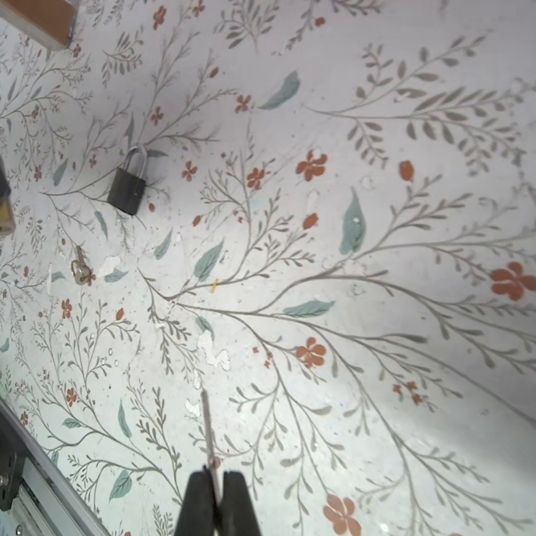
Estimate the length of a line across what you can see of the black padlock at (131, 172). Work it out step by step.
Actual span ≈ 5.2 cm
Opposite edges: (120, 210), (140, 145)
Apparent span = √((140 − 120)² + (210 − 145)²) = 68 px
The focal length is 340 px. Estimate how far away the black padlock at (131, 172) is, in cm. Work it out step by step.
Depth = focal length × actual span ÷ apparent span = 340 × 5.2 ÷ 68 = 26.0 cm
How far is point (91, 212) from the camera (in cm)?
31.7
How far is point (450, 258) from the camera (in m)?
0.148
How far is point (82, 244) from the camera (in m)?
0.321
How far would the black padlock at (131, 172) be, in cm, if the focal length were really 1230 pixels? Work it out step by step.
Depth = focal length × actual span ÷ apparent span = 1230 × 5.2 ÷ 68 = 94.1 cm
